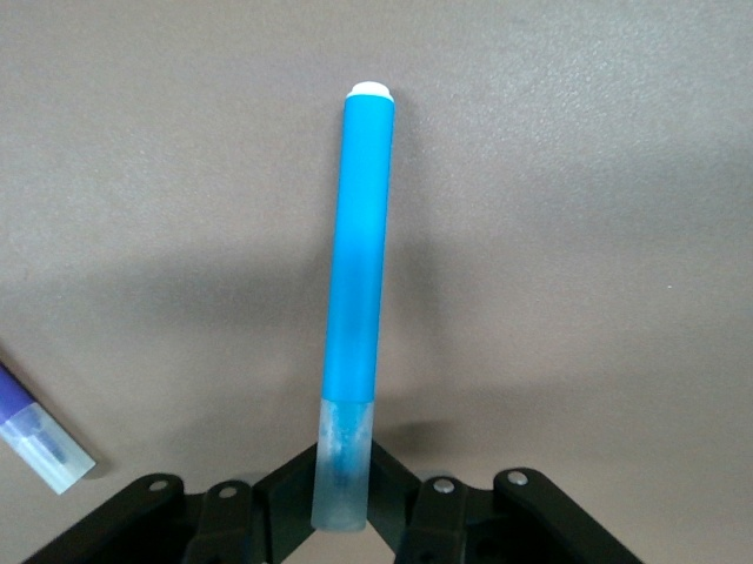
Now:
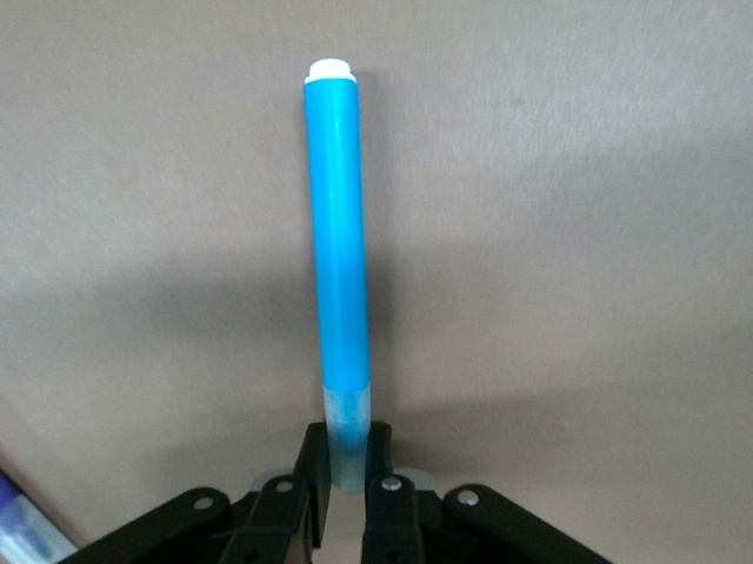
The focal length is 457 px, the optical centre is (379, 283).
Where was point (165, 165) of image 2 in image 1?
[180, 75]
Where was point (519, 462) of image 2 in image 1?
[512, 373]
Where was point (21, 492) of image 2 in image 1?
[34, 400]
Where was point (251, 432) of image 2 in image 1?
[257, 342]
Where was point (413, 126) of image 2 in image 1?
[422, 41]
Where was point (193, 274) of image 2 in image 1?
[205, 184]
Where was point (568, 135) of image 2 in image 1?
[570, 53]
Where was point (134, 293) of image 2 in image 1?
[147, 203]
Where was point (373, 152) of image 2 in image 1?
[382, 66]
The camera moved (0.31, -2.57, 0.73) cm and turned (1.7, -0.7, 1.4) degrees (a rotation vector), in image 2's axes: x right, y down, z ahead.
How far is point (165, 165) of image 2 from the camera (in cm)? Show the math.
Same point in image 1: (180, 75)
Lens distortion: small
Corrected for the turn = (180, 75) rotated by (-1.7, 0.7, -1.4) degrees = (184, 97)
Parallax in y = 97 − 165 = -68 px
Pixels from centre = 97 − 283 = -186 px
Depth = (focal length × move down − pixels from centre × move ahead) ÷ parallax = (457 × (-2.57) − (-186) × 0.73) ÷ (-68) = (-1174.49 − (-135.78)) ÷ (-68) = -1038.71 ÷ (-68) = 15.3 cm
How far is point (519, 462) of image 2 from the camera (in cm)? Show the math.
Same point in image 1: (512, 373)
Lens distortion: small
Corrected for the turn = (512, 373) rotated by (-1.7, 0.7, -1.4) degrees = (521, 384)
Parallax in y = 384 − 462 = -78 px
Pixels from centre = 384 − 283 = 101 px
Depth = (focal length × move down − pixels from centre × move ahead) ÷ parallax = (457 × (-2.57) − 101 × 0.73) ÷ (-78) = (-1174.49 − 73.73) ÷ (-78) = -1248.22 ÷ (-78) = 16.0 cm
